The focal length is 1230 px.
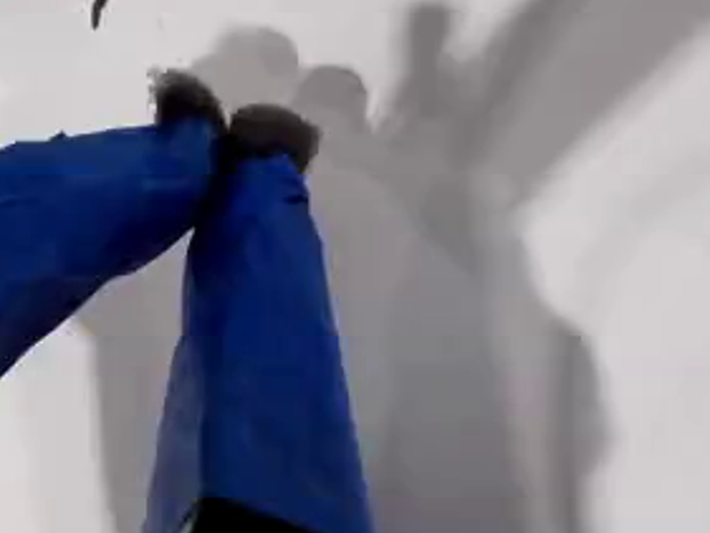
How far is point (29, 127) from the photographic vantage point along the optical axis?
18.4cm

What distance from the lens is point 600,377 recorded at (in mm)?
173

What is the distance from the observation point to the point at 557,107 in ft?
0.548

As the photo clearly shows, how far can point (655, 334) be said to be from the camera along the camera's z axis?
0.170 meters

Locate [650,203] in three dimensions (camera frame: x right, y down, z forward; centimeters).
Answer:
(3.8, -0.8, 16.7)

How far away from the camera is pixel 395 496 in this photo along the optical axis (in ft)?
0.607

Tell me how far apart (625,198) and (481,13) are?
0.101 ft

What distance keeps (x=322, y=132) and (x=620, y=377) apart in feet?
0.172

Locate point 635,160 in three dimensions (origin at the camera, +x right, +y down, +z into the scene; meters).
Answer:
(0.036, -0.014, 0.166)

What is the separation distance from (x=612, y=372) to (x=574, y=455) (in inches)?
0.52

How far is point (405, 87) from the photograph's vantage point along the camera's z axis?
6.75 inches

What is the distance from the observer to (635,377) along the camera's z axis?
0.172 metres

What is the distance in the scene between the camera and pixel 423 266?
176 millimetres

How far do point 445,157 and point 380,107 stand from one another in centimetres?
1.1

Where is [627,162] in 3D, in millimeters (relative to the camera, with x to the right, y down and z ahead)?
(35, -13, 166)

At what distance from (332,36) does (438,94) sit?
0.017 m

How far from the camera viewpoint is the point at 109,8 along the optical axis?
7.04 inches
